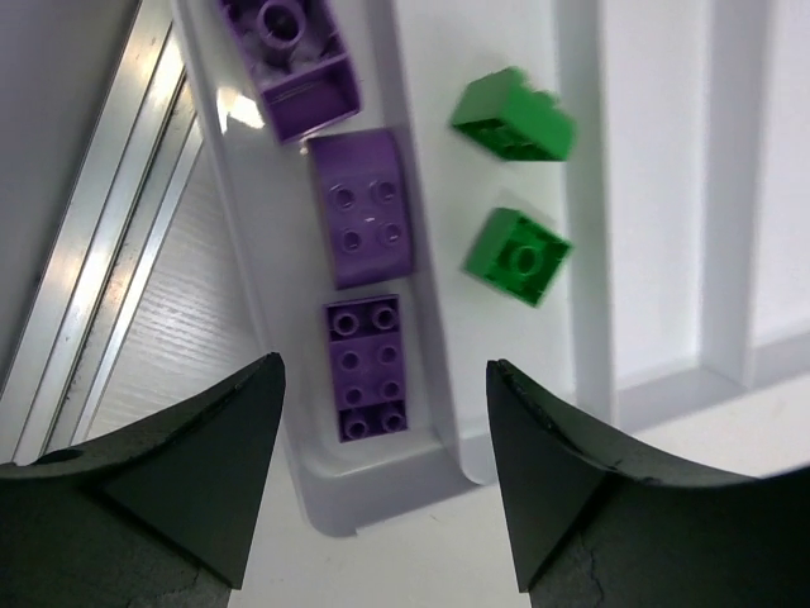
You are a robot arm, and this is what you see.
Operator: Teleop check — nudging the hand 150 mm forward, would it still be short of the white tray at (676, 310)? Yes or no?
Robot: No
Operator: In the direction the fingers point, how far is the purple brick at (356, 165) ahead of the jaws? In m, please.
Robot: About 0.08 m.
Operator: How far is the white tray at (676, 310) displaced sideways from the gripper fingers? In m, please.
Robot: 0.15 m to the right to line up with the white tray at (676, 310).
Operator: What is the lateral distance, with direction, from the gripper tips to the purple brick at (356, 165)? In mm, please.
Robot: From here, 13 mm to the left.
